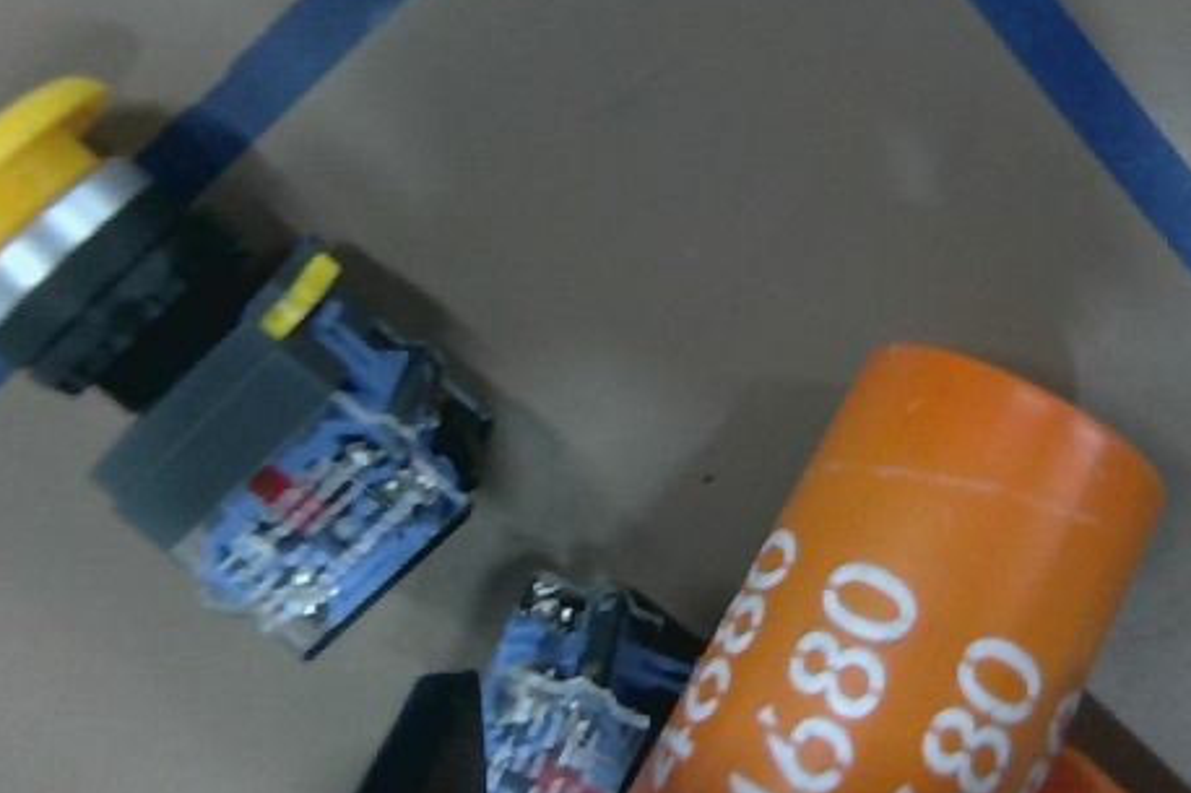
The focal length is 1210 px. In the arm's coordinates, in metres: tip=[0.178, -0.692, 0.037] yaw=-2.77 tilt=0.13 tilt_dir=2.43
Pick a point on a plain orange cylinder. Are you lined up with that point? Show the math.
Plain orange cylinder: pixel (872, 718)
Spot straight below the gripper: (841, 694)
Offset right in the picture ~ 0.001 m
Offset up in the picture ~ 0.008 m
Picture right, in the arm's axes = (cos(yaw), sin(yaw)) = (cos(-2.77), sin(-2.77)) = (-0.932, -0.363)
Picture up, in the arm's axes = (-sin(yaw), cos(yaw)) = (0.363, -0.932)
Move = offset right * picture right + offset up * picture up = 0.001 * (-0.932, -0.363) + 0.008 * (0.363, -0.932) = (0.002, -0.008) m
Target = tip + move = (0.178, -0.692) + (0.002, -0.008) = (0.180, -0.700) m
Length of the move = sqrt(0.002**2 + (-0.008)**2) = 0.008 m
Lined up (within 0.02 m)? 0.008 < 0.02, so yes
